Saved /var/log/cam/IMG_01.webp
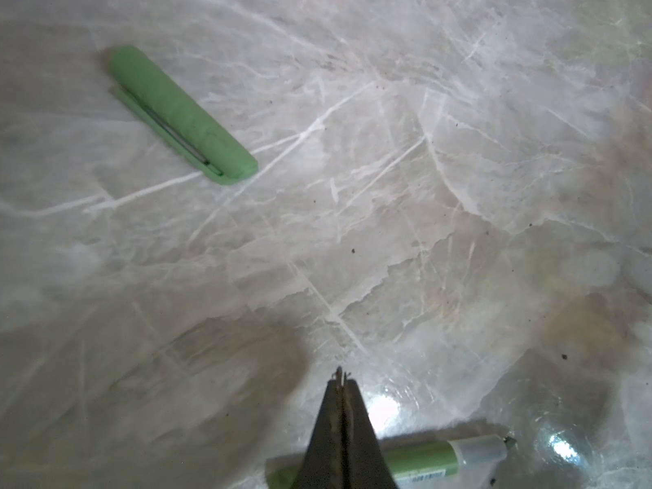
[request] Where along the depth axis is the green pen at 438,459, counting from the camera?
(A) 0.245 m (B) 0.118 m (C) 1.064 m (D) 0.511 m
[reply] (B)
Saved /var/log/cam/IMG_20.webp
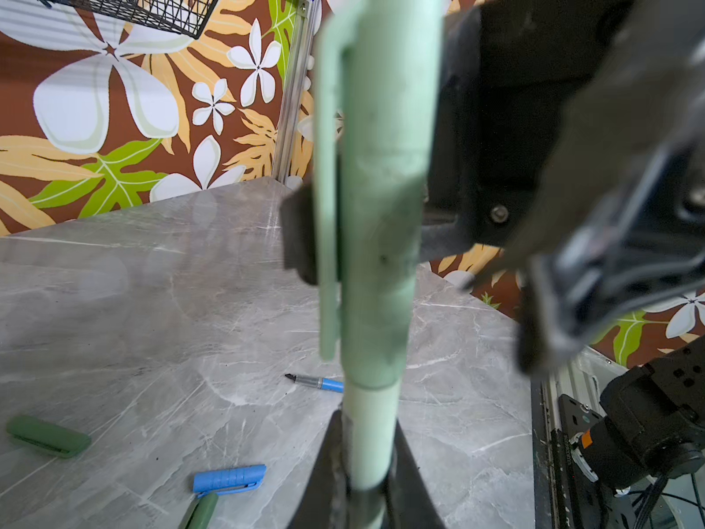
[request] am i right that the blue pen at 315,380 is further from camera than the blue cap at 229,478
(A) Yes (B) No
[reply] (A)
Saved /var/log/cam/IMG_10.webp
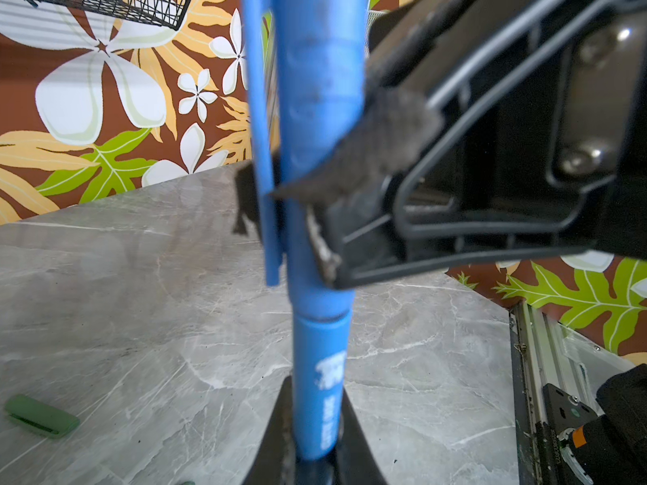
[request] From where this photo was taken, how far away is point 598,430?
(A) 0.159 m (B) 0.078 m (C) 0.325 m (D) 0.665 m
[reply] (C)
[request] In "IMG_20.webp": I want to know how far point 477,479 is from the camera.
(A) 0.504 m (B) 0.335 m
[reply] (B)
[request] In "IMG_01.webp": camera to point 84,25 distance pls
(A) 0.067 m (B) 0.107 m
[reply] (B)
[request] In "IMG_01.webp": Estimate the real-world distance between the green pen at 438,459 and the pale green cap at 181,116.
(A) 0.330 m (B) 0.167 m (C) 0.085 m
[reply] (B)
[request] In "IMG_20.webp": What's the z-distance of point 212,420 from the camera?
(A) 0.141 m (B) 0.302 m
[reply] (B)
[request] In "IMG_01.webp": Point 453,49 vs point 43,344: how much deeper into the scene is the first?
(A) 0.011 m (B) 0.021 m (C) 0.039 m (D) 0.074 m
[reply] (D)
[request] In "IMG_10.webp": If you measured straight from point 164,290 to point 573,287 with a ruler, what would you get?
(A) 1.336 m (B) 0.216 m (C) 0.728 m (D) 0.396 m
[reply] (C)
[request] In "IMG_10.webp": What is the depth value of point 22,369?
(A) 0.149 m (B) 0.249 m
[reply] (B)
